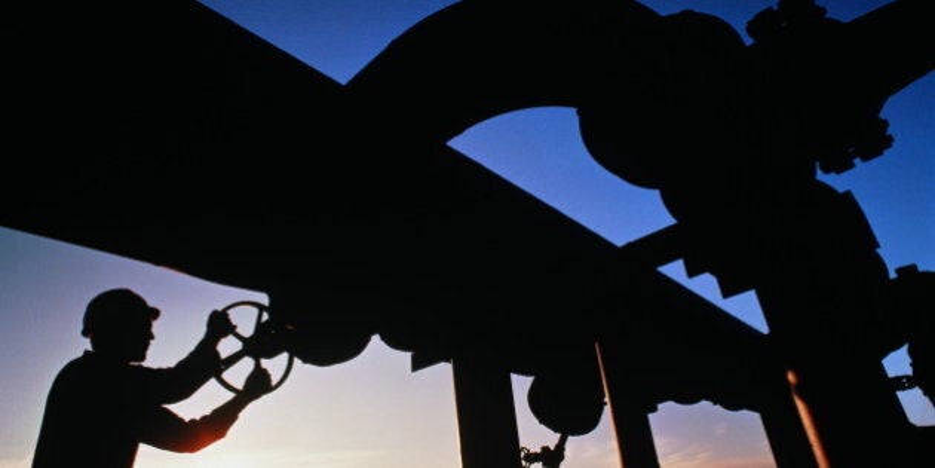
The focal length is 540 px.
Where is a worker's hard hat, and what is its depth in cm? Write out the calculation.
Pixel: (115, 309)
Opposite edges: (85, 318), (158, 309)
Size in pixels = √((158 − 85)² + (318 − 309)²) = 74 px
Actual size ≈ 29.0 cm
Depth = focal length × actual size ÷ size in pixels = 540 × 29.0 ÷ 74 = 211.6 cm
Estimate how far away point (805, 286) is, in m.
1.24
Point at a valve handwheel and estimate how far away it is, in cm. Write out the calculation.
Pixel: (254, 346)
Opposite edges: (242, 391), (263, 305)
Size in pixels = √((263 − 242)² + (391 − 305)²) = 89 px
Actual size ≈ 33.7 cm
Depth = focal length × actual size ÷ size in pixels = 540 × 33.7 ÷ 89 = 204.5 cm
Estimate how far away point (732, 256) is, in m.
1.37
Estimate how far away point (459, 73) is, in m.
1.67
